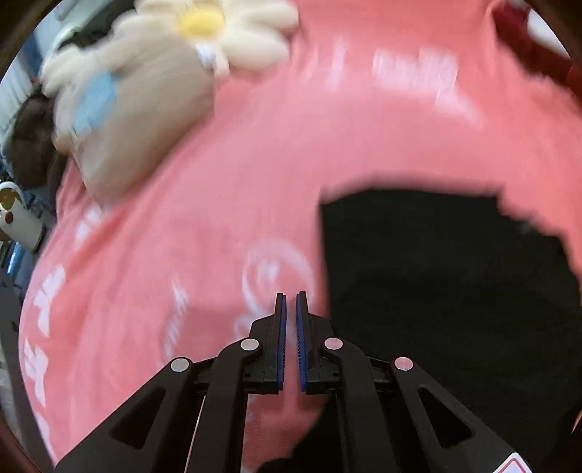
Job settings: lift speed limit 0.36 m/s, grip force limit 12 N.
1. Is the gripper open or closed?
nearly closed, with a small gap
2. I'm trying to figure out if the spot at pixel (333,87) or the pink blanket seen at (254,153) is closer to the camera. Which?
The pink blanket seen at (254,153) is nearer the lens.
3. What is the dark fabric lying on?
the pink patterned fabric
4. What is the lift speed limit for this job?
0.36 m/s
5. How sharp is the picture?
The image is soft and blurry, especially the fabric in the background.
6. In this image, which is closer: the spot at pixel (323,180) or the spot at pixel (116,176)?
The spot at pixel (323,180), I think.
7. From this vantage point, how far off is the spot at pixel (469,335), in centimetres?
9.6 cm.
